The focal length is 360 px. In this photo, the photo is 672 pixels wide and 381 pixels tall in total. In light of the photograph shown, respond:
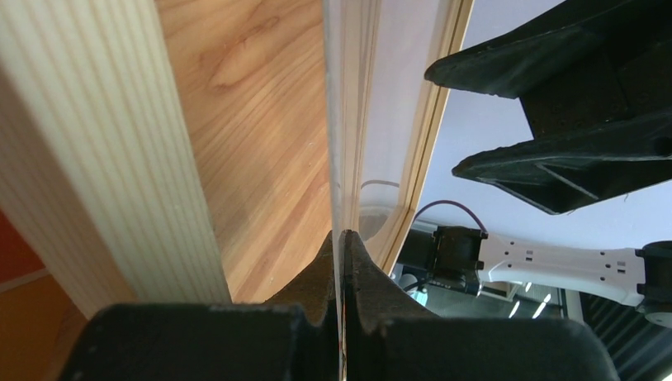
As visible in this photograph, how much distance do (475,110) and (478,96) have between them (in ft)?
0.10

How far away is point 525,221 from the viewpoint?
2.766 ft

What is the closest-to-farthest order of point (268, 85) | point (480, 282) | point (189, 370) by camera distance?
point (189, 370), point (268, 85), point (480, 282)

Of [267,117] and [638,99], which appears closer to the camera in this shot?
[267,117]

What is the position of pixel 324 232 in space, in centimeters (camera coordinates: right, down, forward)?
(-0.8, 3.0, 25.3)

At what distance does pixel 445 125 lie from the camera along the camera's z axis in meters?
0.77

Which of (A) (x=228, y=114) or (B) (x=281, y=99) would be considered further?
(B) (x=281, y=99)

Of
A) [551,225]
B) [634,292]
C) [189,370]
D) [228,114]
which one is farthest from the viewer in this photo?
[551,225]

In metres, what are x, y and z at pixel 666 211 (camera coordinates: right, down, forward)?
(0.664, 0.043, 0.688)

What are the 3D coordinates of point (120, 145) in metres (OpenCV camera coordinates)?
(-0.029, -0.006, 0.049)

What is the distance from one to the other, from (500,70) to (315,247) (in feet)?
0.50

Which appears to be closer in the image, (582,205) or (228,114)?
(228,114)

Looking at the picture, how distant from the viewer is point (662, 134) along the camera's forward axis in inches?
5.46

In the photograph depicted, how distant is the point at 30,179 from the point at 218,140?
0.07m

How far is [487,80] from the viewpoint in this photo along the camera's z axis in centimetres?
19.1

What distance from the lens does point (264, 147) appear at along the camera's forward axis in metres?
0.15

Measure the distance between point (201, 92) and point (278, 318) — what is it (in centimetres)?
9.1

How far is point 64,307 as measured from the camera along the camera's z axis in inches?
2.92

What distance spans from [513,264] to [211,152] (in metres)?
0.50

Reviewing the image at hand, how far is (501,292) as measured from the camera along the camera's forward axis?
472.1 centimetres

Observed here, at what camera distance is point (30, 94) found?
0.130ft

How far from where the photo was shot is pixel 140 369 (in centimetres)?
3.0

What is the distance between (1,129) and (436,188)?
896 millimetres
